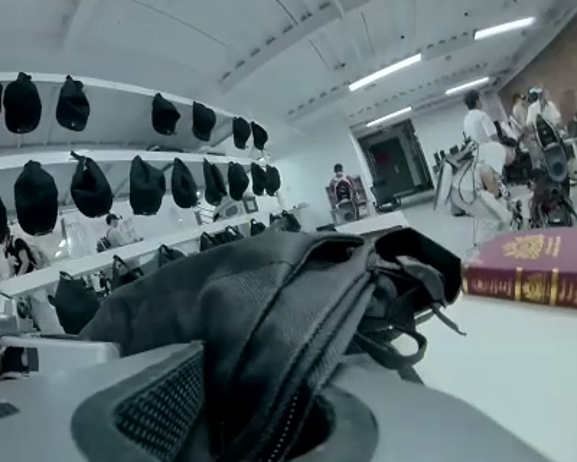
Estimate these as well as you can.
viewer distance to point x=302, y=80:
3185 millimeters
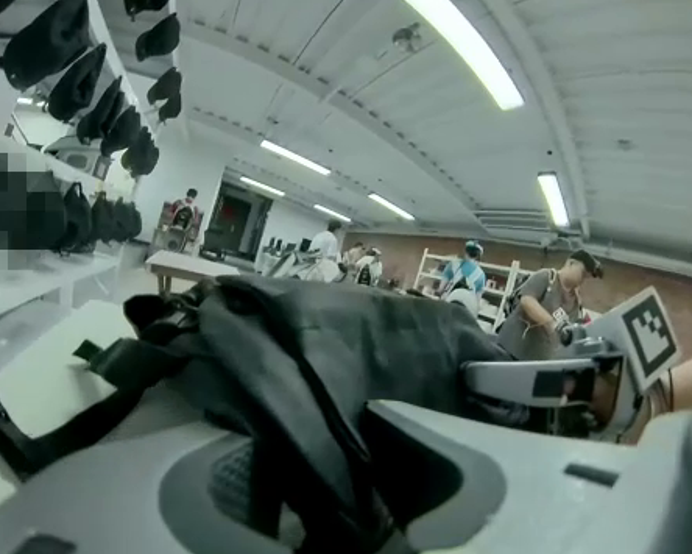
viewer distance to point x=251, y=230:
5323 millimeters
